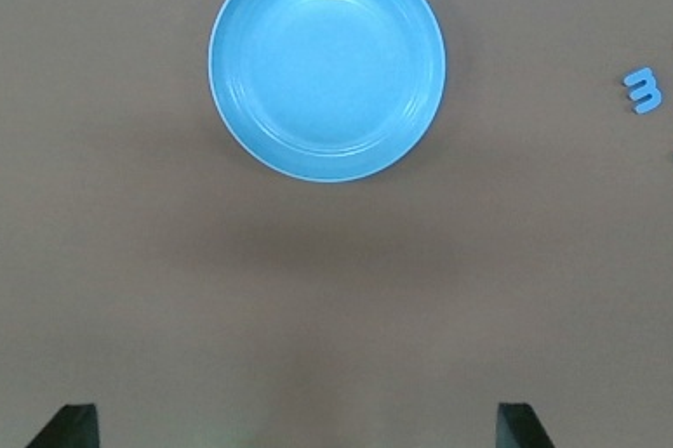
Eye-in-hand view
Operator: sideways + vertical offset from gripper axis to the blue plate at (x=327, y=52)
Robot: left: 0.3 cm and up: 12.1 cm
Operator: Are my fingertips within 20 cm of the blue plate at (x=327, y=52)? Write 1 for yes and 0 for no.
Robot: 0
